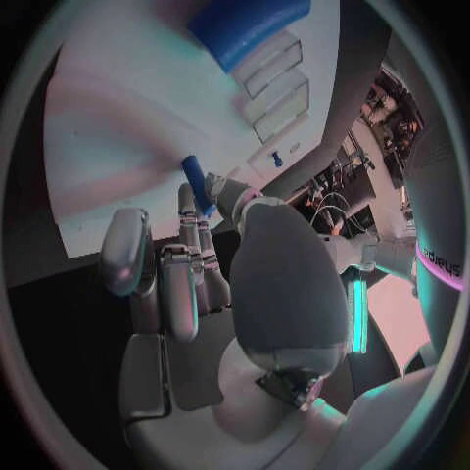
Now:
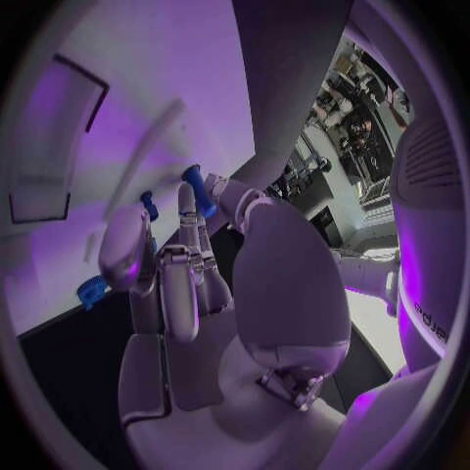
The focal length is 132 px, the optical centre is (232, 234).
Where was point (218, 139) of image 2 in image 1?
[309, 132]
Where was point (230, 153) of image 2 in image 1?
[310, 141]
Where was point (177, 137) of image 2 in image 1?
[298, 128]
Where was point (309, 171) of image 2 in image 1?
[353, 167]
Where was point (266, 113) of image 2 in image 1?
[331, 120]
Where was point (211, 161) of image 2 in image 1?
[301, 144]
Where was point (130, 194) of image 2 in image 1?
[271, 149]
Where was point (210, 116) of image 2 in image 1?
[311, 121]
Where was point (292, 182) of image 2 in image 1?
[336, 175]
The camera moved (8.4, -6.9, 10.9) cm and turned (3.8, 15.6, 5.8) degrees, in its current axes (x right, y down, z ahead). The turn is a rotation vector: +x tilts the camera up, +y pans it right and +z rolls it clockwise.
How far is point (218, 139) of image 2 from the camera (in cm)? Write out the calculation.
In image 1: (309, 132)
Lens distortion: too large to triangulate
Estimated depth: about 12.5 cm
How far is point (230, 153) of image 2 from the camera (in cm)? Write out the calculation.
In image 1: (310, 141)
Lens distortion: too large to triangulate
Estimated depth: about 16.3 cm
